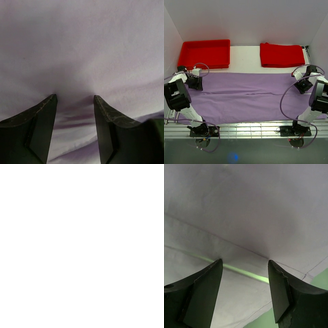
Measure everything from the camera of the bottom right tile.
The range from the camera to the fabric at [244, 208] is 11 centimetres.
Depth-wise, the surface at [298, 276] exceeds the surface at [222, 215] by 8 centimetres.
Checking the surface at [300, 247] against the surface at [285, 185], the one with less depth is the surface at [285, 185].
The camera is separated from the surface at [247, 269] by 17 centimetres.
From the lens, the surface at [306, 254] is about 16 centimetres away.
